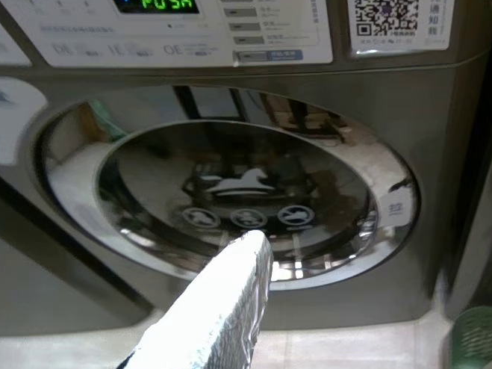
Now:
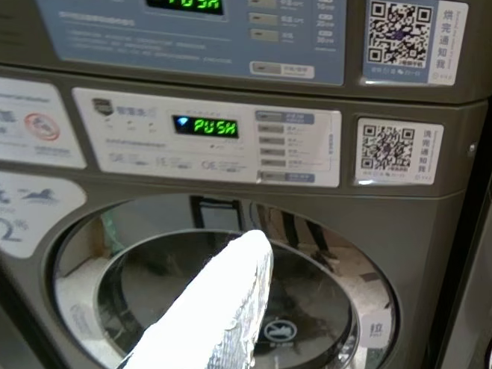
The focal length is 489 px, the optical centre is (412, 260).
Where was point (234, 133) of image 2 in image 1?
[191, 6]
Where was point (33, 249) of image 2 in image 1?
[13, 155]
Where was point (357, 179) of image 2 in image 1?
[355, 50]
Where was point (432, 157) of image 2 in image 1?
[445, 15]
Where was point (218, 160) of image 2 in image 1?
[182, 43]
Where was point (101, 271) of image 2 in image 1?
[94, 172]
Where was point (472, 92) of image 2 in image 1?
out of view
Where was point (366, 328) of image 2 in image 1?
[385, 208]
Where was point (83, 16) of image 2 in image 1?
out of view
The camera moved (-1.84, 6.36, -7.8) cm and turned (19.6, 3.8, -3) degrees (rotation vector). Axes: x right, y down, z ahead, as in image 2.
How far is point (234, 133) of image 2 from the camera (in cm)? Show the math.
Match in image 1: (191, 6)
Lens distortion: small
Corrected for the turn = (191, 6) rotated by (-19.6, -3.8, 3) degrees = (186, 178)
Disparity in x = 186 - 234 = -48 px
Pixels from centre = 186 - 412 = -226 px
Depth = (focal length * move right - pixels from centre * move ahead) / disparity = (489 * (-1.84) - (-226) * (-7.8)) / (-48) = (-899.76 - 1762.8) / (-48) = -2662.56 / (-48) = 55.5 cm
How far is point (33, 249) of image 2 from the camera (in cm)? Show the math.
Match in image 1: (13, 155)
Lens distortion: too large to triangulate
Estimated depth ≈ 67.9 cm
